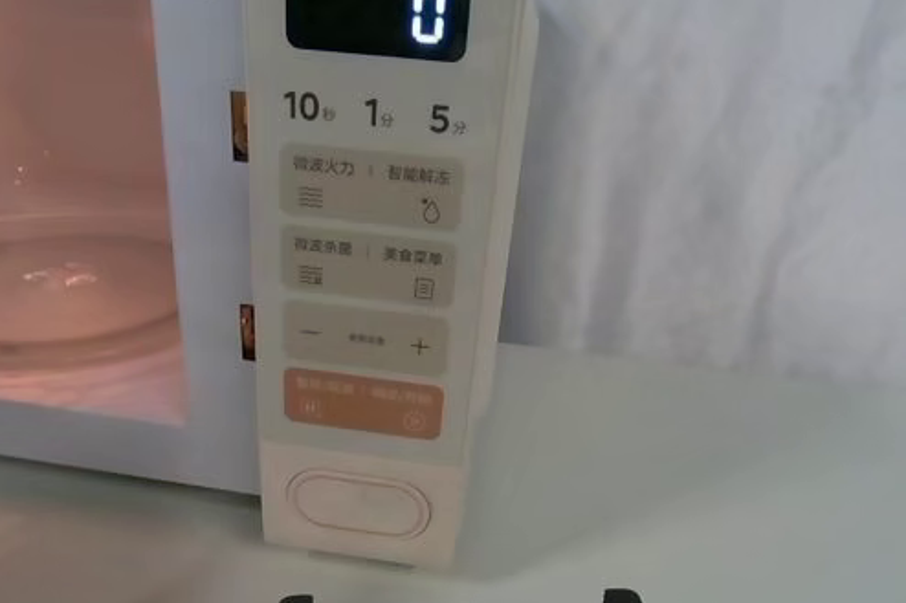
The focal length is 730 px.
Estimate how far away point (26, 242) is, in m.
0.479
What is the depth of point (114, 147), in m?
0.531
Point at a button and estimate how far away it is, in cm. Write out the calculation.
Location: (349, 503)
Edge pixels: (289, 494), (429, 514)
Size in pixels = √((429 - 289)² + (514 - 494)²) = 141 px
Real size ≈ 5.6 cm
Distance = focal length · real size / size in pixels = 730 · 5.6 / 141 = 29.0 cm
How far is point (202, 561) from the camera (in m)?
0.305
